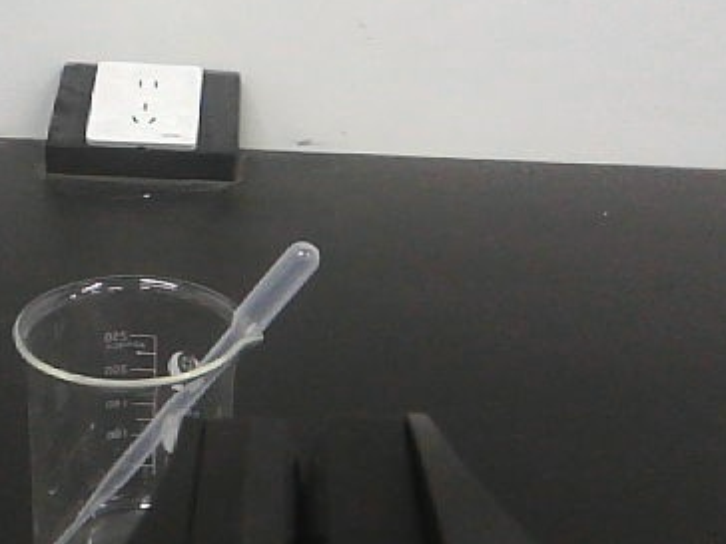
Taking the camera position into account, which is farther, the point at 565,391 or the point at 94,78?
the point at 94,78

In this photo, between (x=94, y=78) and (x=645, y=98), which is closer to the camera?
(x=94, y=78)

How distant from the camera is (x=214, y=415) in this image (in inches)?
13.32

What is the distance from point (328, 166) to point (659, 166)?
29.4 centimetres

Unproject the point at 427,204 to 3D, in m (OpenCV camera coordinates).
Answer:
(0.049, -0.051, 0.748)

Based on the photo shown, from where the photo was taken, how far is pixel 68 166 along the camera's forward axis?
74.3cm

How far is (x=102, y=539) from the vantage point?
32.1 cm

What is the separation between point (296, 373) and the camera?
499mm

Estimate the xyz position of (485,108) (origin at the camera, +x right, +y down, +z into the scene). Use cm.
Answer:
(10.5, -14.0, 84.5)

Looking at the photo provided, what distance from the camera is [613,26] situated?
824 mm

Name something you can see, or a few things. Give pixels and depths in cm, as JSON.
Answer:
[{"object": "matte black benchtop", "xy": [663, 317], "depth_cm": 59.8}, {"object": "thin plastic pipette", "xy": [254, 305], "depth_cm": 33.0}]

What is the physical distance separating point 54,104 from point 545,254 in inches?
15.60

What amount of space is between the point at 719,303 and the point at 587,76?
0.943ft

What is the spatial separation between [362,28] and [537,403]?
1.376 ft

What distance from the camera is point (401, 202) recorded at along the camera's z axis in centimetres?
74.8

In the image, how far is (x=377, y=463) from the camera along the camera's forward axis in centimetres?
10.6

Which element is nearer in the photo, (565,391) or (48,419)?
(48,419)

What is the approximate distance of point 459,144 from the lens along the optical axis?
2.812ft
